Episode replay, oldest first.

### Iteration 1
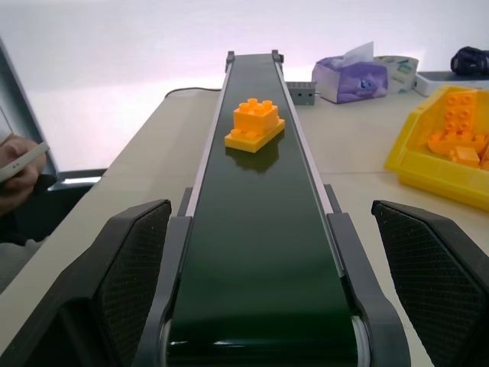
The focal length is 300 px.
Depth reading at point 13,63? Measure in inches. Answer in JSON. {"answer_in": 35.3}
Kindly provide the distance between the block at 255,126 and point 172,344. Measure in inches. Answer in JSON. {"answer_in": 7.3}
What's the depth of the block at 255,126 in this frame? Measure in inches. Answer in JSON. {"answer_in": 10.2}
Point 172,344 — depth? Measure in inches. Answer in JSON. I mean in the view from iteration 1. {"answer_in": 4.6}

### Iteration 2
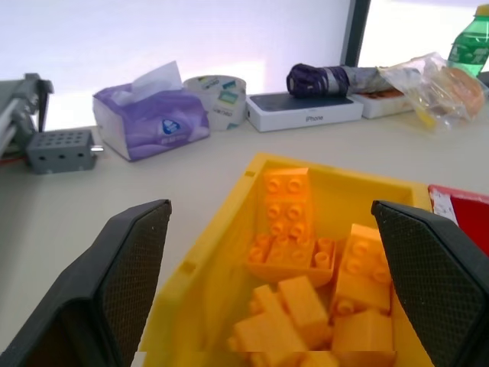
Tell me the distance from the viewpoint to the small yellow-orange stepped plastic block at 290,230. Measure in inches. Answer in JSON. {"answer_in": 8.5}
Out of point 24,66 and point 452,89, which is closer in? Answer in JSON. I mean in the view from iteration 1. {"answer": "point 452,89"}
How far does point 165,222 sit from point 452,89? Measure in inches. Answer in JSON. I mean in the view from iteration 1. {"answer_in": 16.7}
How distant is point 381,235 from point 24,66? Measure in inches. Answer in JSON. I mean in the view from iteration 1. {"answer_in": 44.5}
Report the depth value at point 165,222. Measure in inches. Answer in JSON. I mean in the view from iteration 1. {"answer_in": 3.9}
